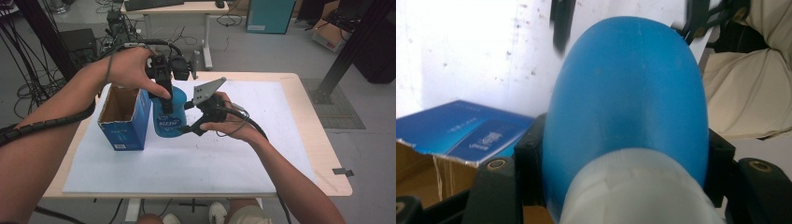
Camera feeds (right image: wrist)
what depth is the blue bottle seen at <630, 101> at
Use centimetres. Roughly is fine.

7 cm

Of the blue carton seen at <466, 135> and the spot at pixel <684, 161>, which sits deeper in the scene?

the blue carton seen at <466, 135>

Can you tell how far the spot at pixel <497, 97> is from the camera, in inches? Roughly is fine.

14 in

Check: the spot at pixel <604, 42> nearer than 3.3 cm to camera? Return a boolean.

false

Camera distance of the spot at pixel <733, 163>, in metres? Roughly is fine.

0.07 m

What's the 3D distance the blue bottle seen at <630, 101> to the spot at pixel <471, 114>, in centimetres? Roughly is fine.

34 cm

